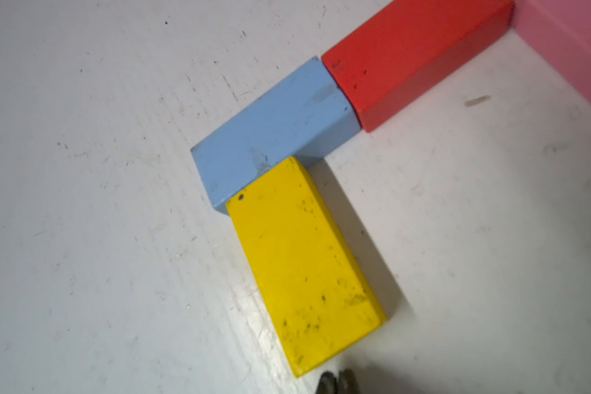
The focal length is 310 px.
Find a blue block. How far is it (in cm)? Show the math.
Pixel: (301, 119)
Edges: (204, 186), (341, 91)
Span in the image = sqrt((341 - 204)^2 + (186 - 91)^2) = 167 px
Actual span ≈ 6.0 cm
Depth = focal length * actual span / span in the image = 310 * 6.0 / 167 = 11.1 cm
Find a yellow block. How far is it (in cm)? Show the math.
Pixel: (319, 299)
Edges: (252, 183), (342, 350)
Span in the image = sqrt((342 - 252)^2 + (350 - 183)^2) = 190 px
Actual span ≈ 5.9 cm
Depth = focal length * actual span / span in the image = 310 * 5.9 / 190 = 9.6 cm
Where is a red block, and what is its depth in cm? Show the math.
Pixel: (448, 16)
Edges: (392, 1), (446, 75)
Span in the image = sqrt((446 - 392)^2 + (75 - 1)^2) = 92 px
Actual span ≈ 3.2 cm
Depth = focal length * actual span / span in the image = 310 * 3.2 / 92 = 10.8 cm
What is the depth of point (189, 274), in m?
0.125
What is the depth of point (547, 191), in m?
0.097
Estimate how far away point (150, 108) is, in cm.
15.6
